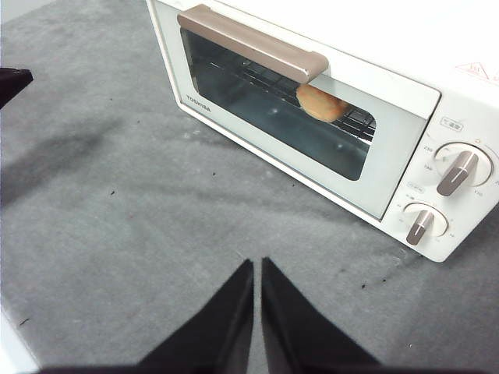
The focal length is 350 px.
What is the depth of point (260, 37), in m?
0.271
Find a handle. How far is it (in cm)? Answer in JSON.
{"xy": [253, 44], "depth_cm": 26.5}
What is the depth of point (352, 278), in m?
0.352
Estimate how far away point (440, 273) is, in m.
0.351
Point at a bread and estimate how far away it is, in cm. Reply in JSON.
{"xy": [321, 104], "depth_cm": 32.4}
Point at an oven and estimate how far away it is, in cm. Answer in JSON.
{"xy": [405, 167], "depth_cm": 27.8}
